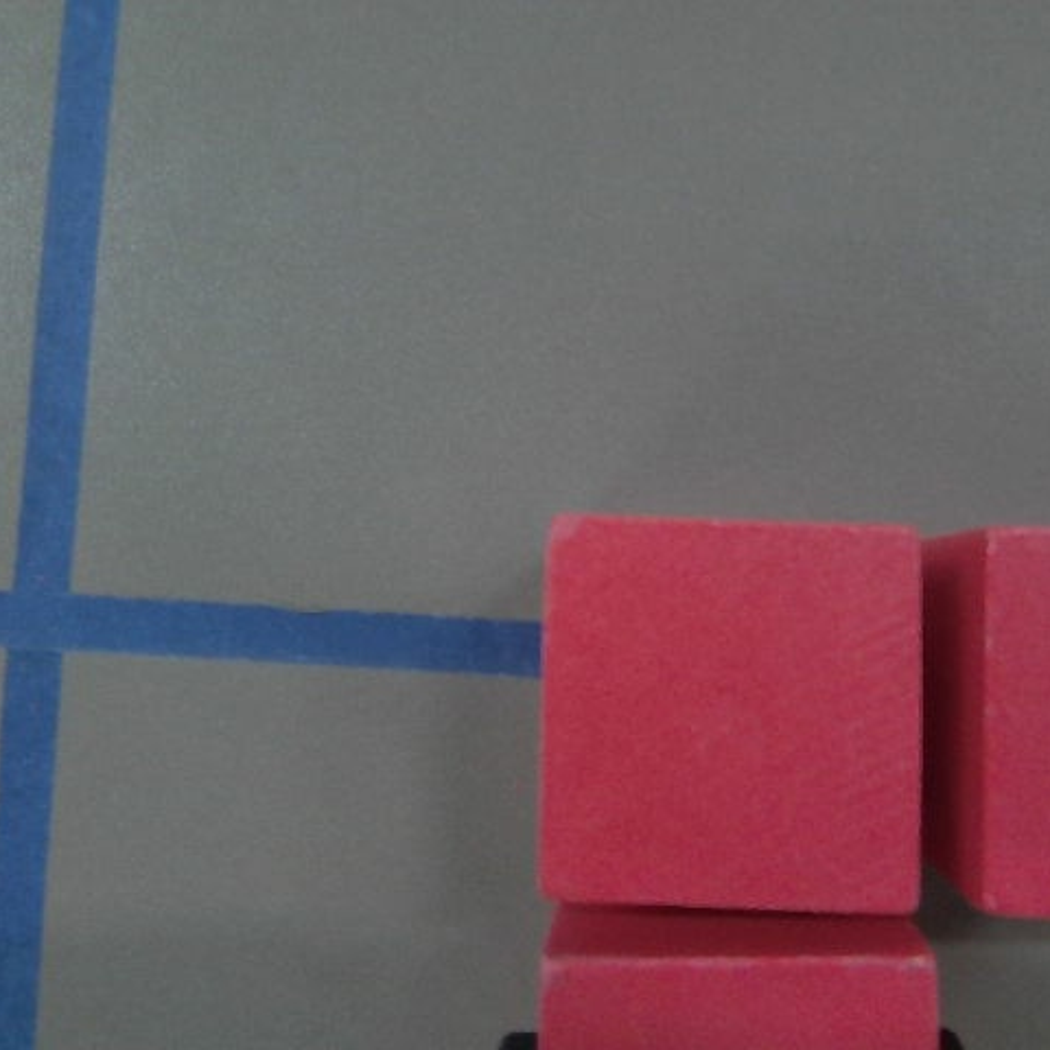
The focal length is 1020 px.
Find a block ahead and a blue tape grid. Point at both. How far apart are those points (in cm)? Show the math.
Block ahead: pixel (639, 978), depth ≈ 12.6 cm
Blue tape grid: pixel (36, 622), depth ≈ 18.1 cm
Difference across the image ≈ 11.5 cm
Depth difference = 18.1 − 12.6 = 5.5 cm
Distance = √(difference across the image² + depth difference²) = √(11.5² + 5.5²) = 12.7 cm
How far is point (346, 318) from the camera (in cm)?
18.4
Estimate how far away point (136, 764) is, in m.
0.18
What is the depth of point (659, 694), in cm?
13.2
